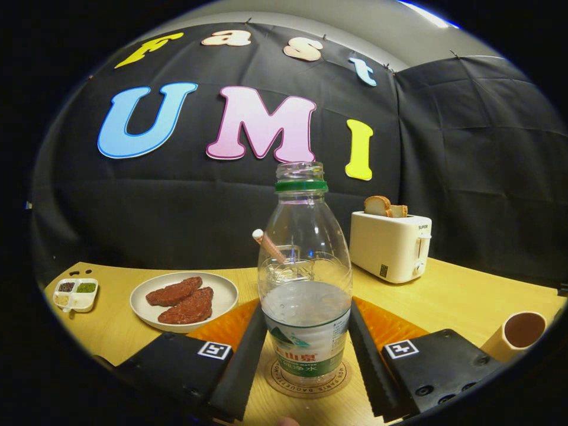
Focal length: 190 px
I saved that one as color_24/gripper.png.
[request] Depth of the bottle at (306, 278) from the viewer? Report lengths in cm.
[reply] 9.6 cm
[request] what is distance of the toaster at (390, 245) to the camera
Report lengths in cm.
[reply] 35.6 cm
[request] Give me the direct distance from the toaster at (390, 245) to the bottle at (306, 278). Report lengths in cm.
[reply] 33.7 cm
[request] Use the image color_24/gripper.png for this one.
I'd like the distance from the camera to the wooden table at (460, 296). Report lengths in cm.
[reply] 23.0 cm
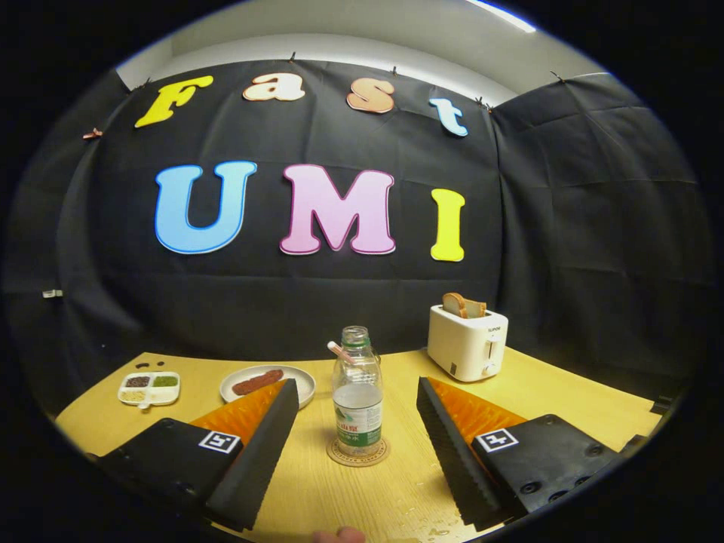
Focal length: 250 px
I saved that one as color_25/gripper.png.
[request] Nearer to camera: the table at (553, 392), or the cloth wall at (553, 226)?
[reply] the table
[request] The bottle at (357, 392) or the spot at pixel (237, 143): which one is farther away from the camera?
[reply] the spot at pixel (237, 143)
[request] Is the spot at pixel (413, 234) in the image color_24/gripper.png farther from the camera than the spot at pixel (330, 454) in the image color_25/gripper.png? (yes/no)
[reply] yes
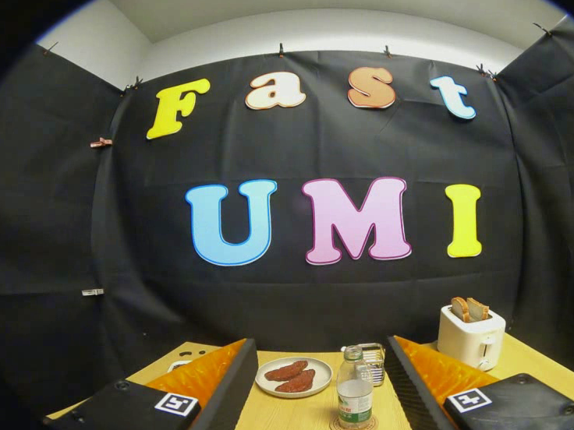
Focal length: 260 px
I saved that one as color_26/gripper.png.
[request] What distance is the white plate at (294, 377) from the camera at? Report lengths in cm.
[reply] 51.3 cm
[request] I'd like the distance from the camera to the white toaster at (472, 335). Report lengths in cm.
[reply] 38.0 cm
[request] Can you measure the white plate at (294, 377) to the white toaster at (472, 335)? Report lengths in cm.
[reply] 44.1 cm
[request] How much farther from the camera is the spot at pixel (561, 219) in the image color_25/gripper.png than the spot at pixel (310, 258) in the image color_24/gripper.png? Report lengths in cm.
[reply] 66.2 cm
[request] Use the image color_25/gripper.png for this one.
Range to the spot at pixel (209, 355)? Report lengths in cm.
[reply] 58.7 cm
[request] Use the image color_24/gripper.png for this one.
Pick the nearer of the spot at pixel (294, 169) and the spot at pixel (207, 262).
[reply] the spot at pixel (294, 169)
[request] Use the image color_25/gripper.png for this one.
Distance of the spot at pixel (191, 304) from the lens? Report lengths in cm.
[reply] 56.6 cm
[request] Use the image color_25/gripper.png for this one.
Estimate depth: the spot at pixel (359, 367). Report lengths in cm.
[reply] 24.4 cm
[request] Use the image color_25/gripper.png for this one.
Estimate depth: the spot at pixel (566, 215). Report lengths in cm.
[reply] 73.5 cm
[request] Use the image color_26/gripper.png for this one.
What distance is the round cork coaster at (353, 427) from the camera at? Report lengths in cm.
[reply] 28.4 cm
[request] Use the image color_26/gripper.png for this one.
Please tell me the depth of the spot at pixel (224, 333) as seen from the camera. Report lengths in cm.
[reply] 78.9 cm
